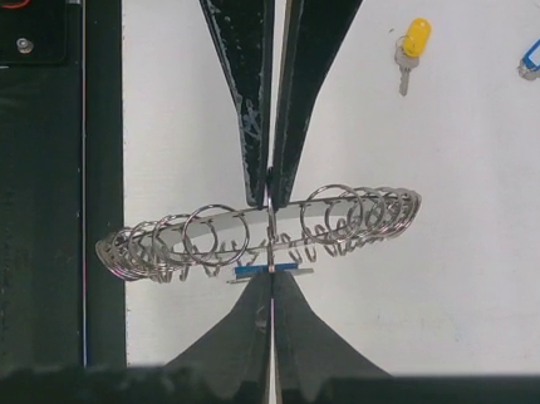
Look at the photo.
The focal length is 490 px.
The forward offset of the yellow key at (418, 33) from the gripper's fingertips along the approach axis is 15 in.
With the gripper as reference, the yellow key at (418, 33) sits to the right.
